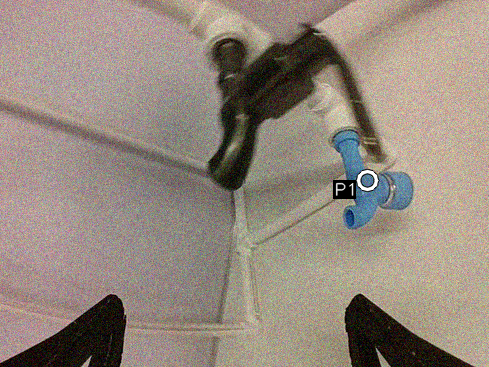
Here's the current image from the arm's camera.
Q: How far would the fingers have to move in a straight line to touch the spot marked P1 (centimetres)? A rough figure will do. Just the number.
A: 16
